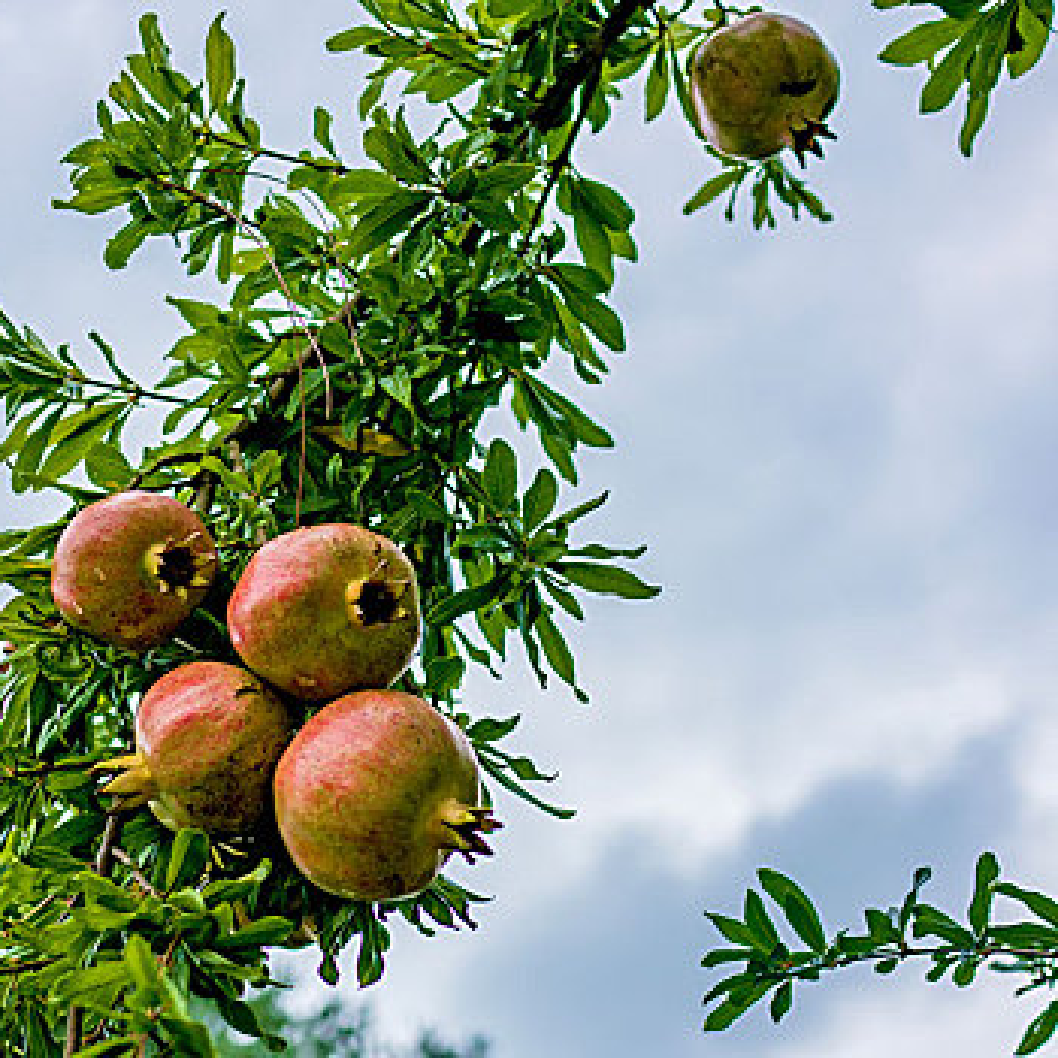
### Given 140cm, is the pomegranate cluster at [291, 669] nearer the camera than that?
Yes.

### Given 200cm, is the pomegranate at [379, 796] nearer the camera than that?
Yes.

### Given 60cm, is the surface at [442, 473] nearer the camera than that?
No.

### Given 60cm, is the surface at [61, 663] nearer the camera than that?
No.

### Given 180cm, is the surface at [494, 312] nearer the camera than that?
Yes.

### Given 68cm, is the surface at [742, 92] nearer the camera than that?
No.

